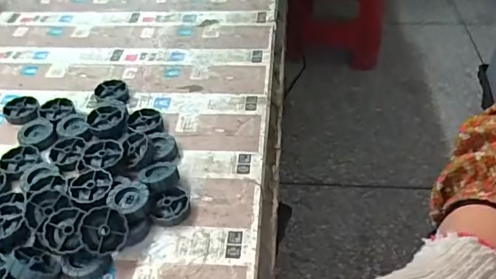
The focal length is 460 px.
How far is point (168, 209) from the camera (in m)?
0.419
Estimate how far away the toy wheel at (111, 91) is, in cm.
54.1
